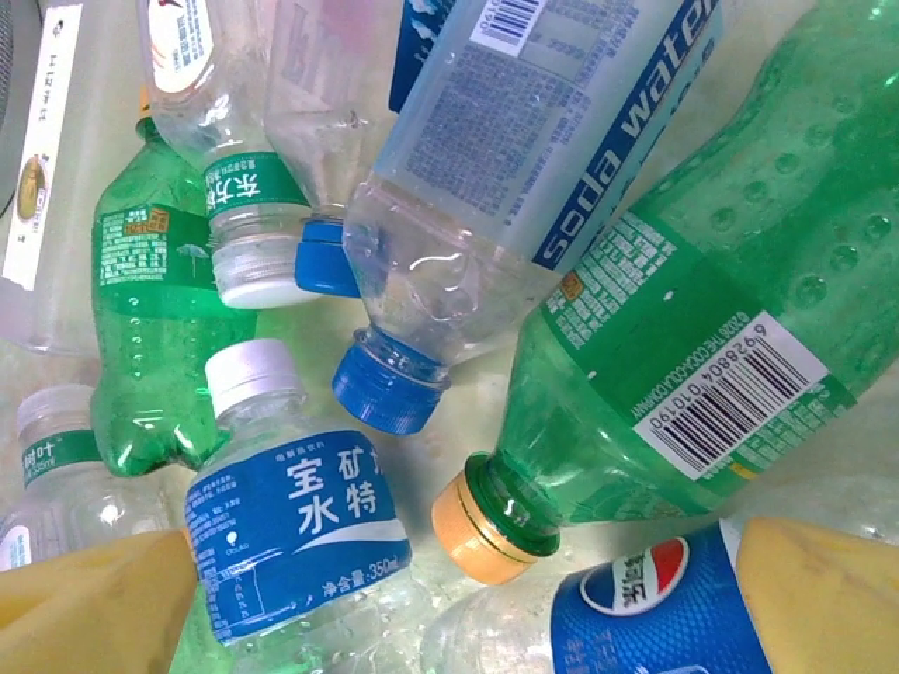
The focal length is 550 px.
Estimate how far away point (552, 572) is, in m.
0.17
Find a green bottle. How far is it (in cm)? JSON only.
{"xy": [725, 319], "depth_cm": 9.6}
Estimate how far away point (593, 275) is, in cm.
11.4
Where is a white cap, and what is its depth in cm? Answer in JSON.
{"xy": [245, 371], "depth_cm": 18.3}
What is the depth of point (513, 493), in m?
0.13
